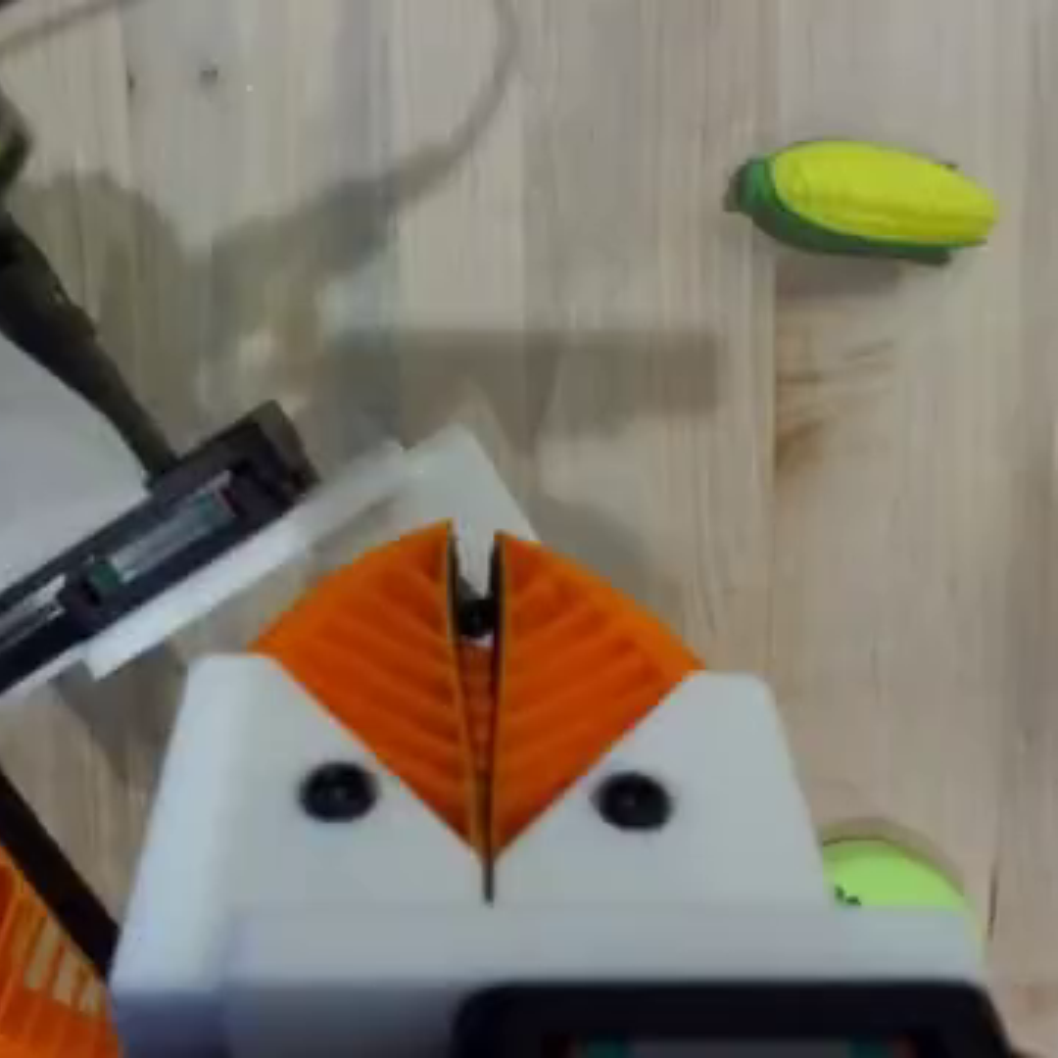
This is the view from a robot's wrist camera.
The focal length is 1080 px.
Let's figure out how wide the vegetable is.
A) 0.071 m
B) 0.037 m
B
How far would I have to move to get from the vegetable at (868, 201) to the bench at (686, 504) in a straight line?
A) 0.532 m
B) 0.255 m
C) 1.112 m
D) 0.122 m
D
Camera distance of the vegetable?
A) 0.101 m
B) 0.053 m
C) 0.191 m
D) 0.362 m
D
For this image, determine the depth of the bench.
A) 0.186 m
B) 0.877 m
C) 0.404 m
C
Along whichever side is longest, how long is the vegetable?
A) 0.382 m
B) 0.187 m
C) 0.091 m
C
